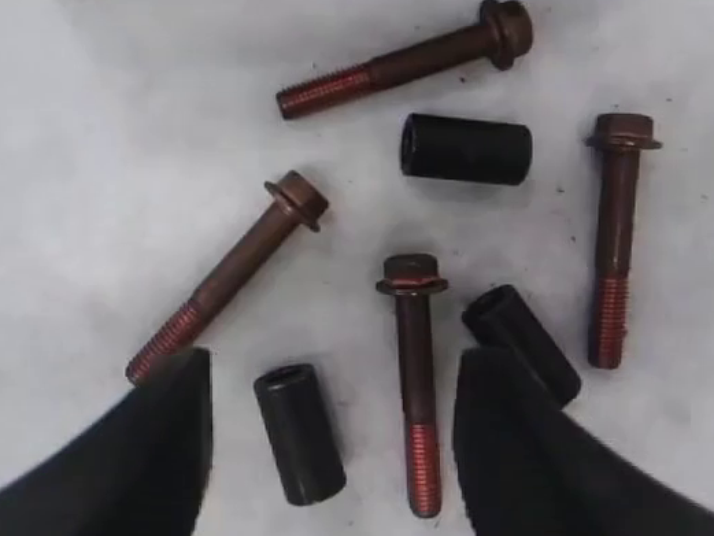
Question: Before I pick it up, is the black sleeve at column 299, row 432 wider than 3 centimetres?
Answer: Nope

Question: For the log: distance between the bench at column 25, row 189 and the copper bolt at column 415, row 383?
Answer: 12.2 centimetres

Question: What is the real-world size of the black sleeve at column 299, row 432 at its longest?
Answer: 3.7 centimetres

Question: What's the range from the camera to the copper bolt at column 415, row 383?
Answer: 19.1 centimetres

